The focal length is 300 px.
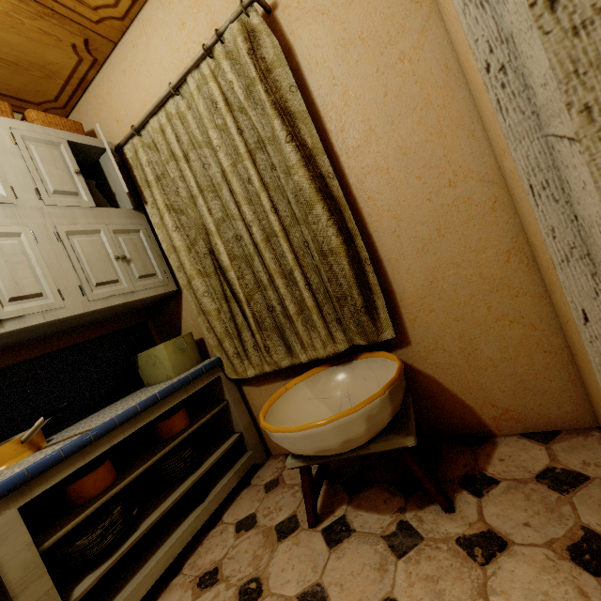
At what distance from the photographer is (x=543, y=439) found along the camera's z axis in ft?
4.32

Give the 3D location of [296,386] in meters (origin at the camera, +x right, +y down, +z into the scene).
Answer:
(-0.02, 0.48, 1.68)

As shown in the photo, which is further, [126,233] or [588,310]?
[126,233]

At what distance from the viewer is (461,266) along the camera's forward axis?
4.45 ft

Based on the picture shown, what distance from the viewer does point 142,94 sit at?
194 centimetres

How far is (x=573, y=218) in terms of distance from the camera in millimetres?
635

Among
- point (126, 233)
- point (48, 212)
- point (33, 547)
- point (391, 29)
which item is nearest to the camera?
point (33, 547)

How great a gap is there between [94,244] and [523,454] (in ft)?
7.92

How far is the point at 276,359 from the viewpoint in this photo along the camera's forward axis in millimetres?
1770

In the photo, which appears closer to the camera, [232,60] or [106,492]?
[106,492]

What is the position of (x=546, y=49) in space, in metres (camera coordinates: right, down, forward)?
(0.41, -0.41, 0.50)

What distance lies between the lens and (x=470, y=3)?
0.63m

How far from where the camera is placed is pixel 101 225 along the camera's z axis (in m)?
1.82

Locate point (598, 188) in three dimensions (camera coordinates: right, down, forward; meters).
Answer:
(0.50, -0.19, 0.51)

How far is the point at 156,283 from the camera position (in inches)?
79.2

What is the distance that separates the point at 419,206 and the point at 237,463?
187cm

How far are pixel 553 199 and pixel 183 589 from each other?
6.44ft

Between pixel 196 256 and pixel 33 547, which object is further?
pixel 196 256

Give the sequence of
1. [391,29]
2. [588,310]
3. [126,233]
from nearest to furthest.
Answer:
[588,310]
[391,29]
[126,233]

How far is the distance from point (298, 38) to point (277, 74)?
23cm

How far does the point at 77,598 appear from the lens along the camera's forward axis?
115 cm

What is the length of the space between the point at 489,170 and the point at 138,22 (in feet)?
7.18

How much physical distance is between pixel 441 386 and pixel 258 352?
3.51 ft
